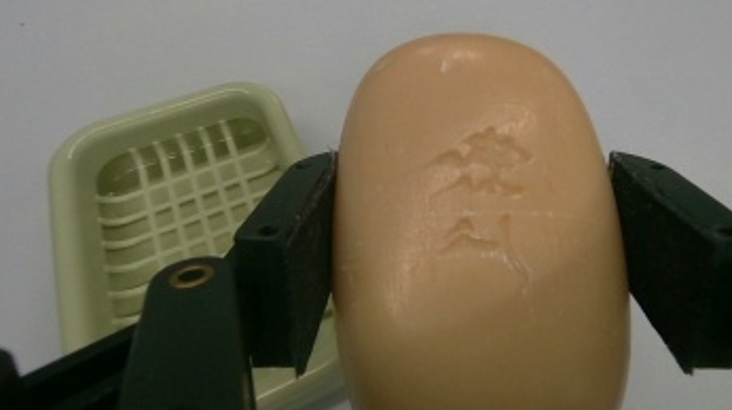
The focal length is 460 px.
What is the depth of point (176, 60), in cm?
23.1
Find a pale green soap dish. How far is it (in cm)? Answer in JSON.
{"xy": [166, 174], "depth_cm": 18.1}
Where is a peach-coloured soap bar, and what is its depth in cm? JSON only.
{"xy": [479, 269], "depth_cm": 7.3}
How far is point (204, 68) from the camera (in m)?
0.230
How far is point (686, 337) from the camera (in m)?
0.071
